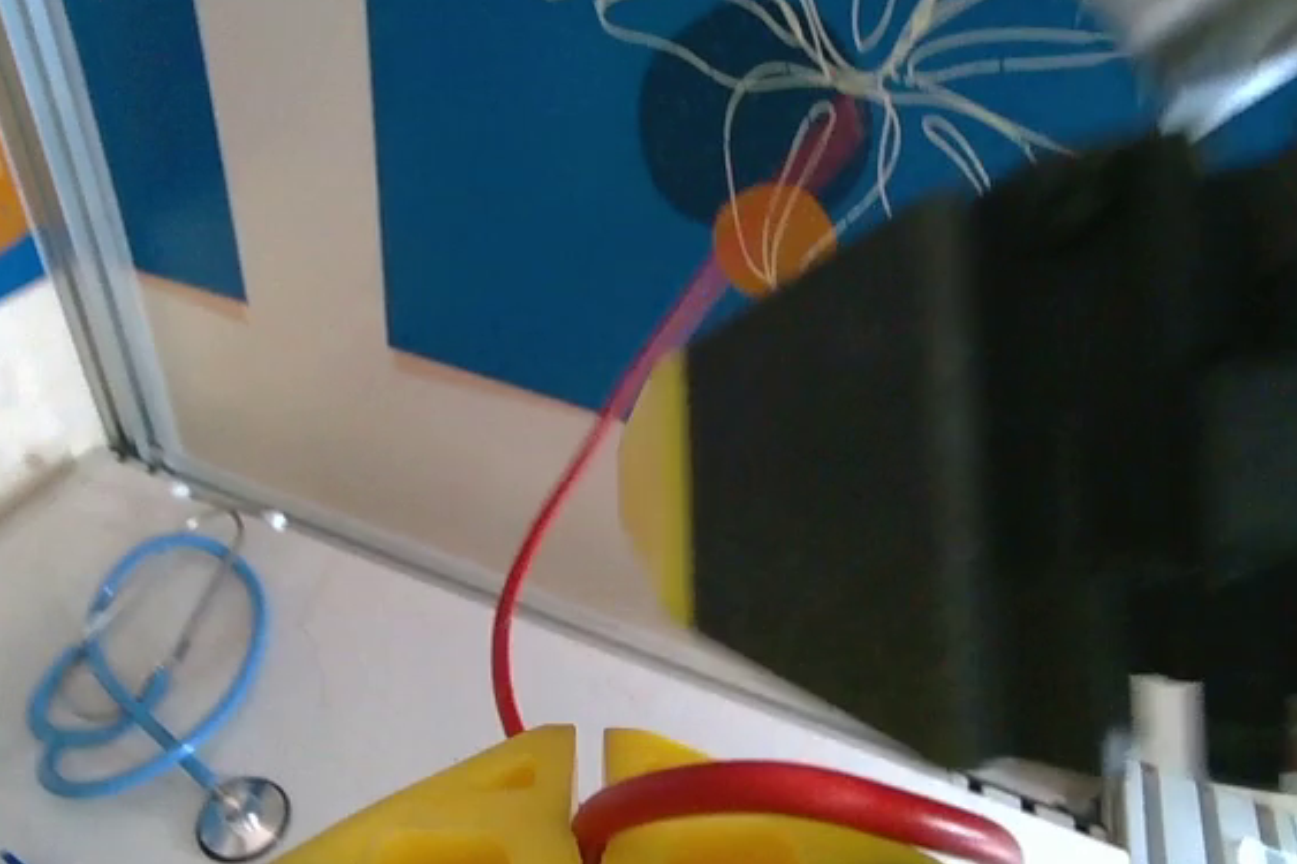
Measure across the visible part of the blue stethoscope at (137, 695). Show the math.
Real span ~ 12.1 cm
Edge pixels: (29, 707), (251, 683)
Span in pixels = sqrt((251 - 29)**2 + (707 - 683)**2) = 223 px
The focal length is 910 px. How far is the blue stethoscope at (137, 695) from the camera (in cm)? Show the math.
Depth = focal length * real span / span in pixels = 910 * 12.1 / 223 = 49.4 cm
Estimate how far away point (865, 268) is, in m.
0.092
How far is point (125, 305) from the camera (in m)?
0.645
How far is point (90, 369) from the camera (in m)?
0.669
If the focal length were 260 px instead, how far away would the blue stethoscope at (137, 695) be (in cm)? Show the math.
Depth = focal length * real span / span in pixels = 260 * 12.1 / 223 = 14.1 cm
